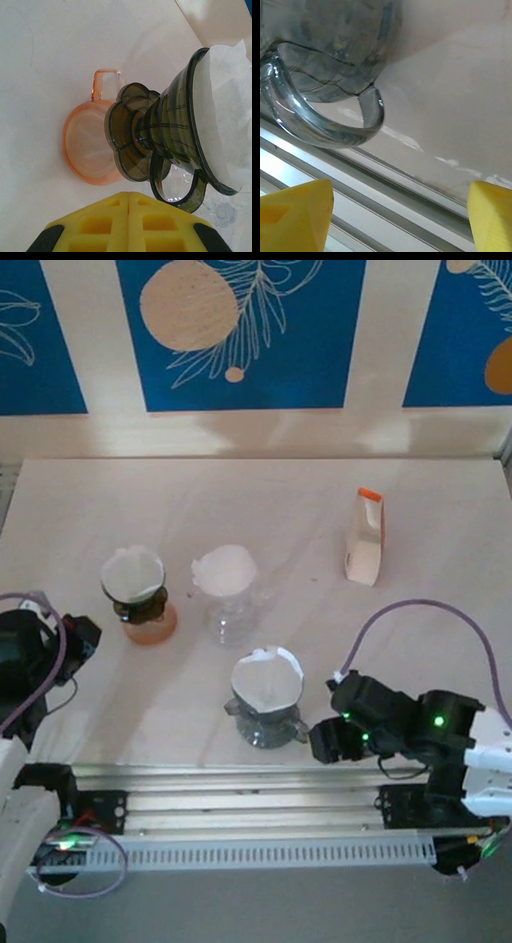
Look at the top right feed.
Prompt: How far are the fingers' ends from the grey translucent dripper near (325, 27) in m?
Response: 0.076 metres

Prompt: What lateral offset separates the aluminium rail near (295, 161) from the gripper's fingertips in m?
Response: Left 0.089 metres

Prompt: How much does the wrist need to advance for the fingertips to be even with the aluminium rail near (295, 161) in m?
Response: 0.090 metres

